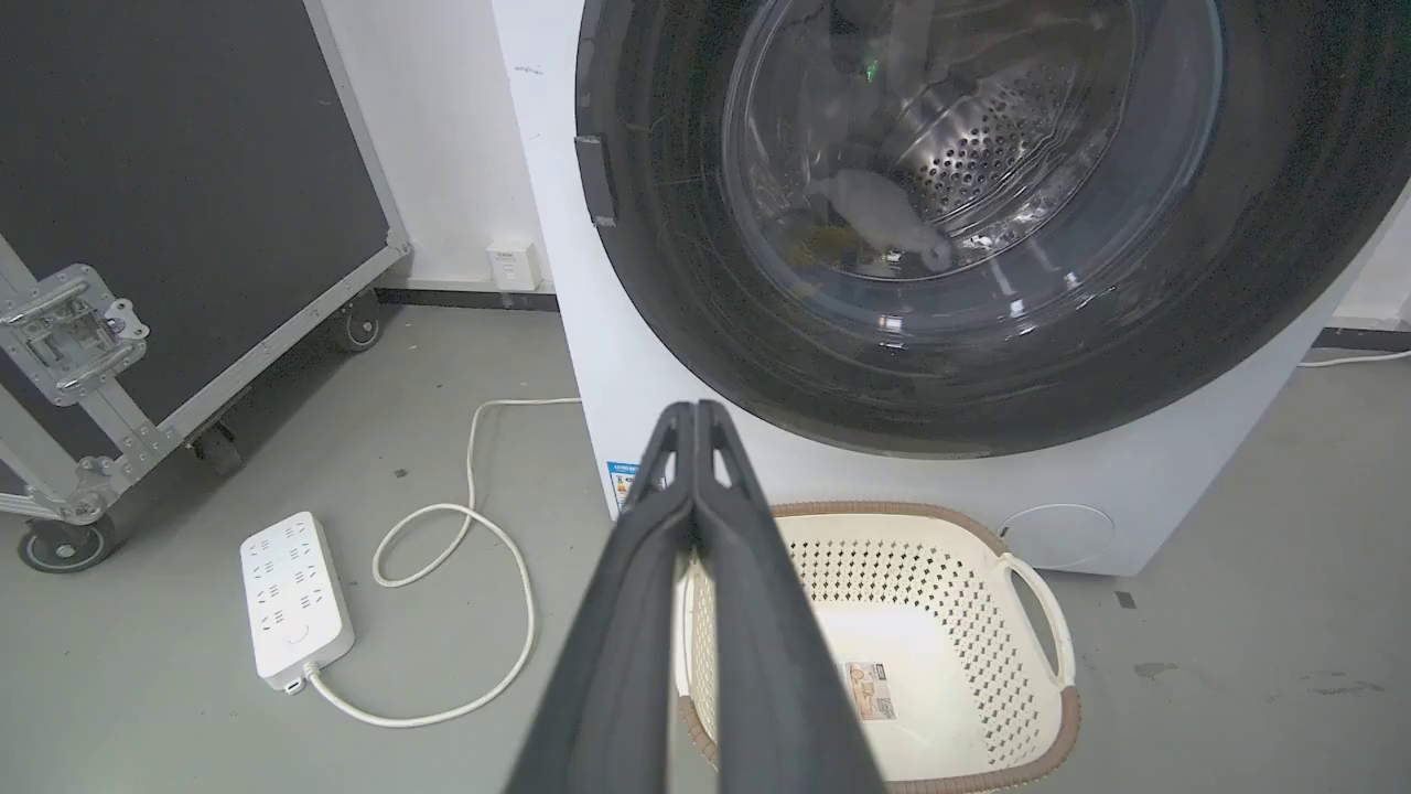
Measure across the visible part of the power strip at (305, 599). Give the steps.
True size ≈ 11.3 cm
Opposite edges: (249, 616), (340, 590)
Size in the image = √((340 - 249)² + (616 - 590)²) = 95 px
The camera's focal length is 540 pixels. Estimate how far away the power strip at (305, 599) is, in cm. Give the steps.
Depth = focal length × true size / size in the image = 540 × 11.3 / 95 = 64.2 cm
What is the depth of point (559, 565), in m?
0.695
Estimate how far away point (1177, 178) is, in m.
0.347
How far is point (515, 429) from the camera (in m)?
0.895
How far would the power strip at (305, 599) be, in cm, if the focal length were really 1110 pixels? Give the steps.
Depth = focal length × true size / size in the image = 1110 × 11.3 / 95 = 132.0 cm
